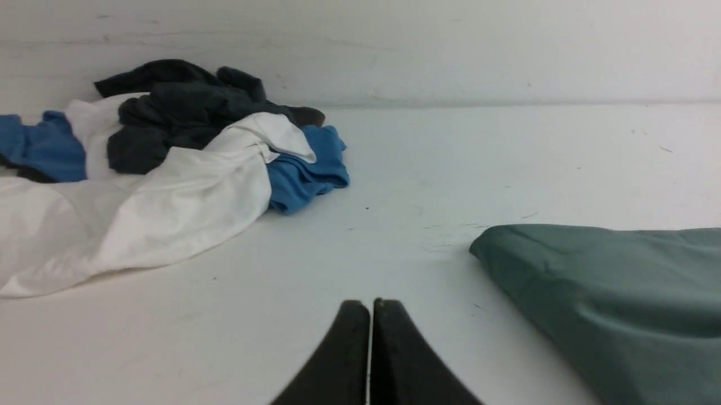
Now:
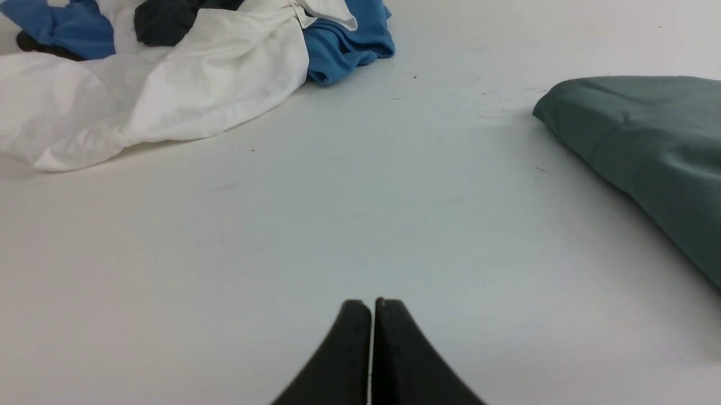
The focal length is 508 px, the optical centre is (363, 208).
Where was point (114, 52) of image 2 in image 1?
[85, 176]
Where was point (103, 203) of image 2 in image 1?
[65, 334]
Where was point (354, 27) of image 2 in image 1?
[313, 160]
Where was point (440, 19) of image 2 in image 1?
[391, 151]
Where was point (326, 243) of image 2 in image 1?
[281, 380]
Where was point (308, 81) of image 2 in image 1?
[270, 209]
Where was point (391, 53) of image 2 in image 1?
[346, 183]
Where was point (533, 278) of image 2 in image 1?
out of view
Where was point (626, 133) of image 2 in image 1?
[546, 280]
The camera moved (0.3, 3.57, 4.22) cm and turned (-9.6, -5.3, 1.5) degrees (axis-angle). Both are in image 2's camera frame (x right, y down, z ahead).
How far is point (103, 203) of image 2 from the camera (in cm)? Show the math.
Match in image 1: (65, 334)
Lens distortion: small
With the camera's turn undone = (65, 334) rotated by (9.6, 5.3, -1.5) degrees = (134, 249)
Parallax in y = 249 − 203 = 46 px
Pixels from centre = 249 − 208 = 41 px
Depth = (focal length × move down − pixels from centre × move ahead) ÷ parallax = (508 × 3.57 − 41 × 4.22) ÷ 46 = (1813.56 − 173.02) ÷ 46 = 1640.54 ÷ 46 = 35.7 cm
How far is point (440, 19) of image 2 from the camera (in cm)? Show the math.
Match in image 1: (391, 151)
Lens distortion: small
With the camera's turn undone = (391, 151) rotated by (9.6, 5.3, -1.5) degrees = (438, 60)
Parallax in y = 60 − 19 = 41 px
Pixels from centre = 60 − 208 = -148 px
Depth = (focal length × move down − pixels from centre × move ahead) ÷ parallax = (508 × 3.57 − (-148) × 4.22) ÷ 41 = (1813.56 − (-624.56)) ÷ 41 = 2438.12 ÷ 41 = 59.5 cm
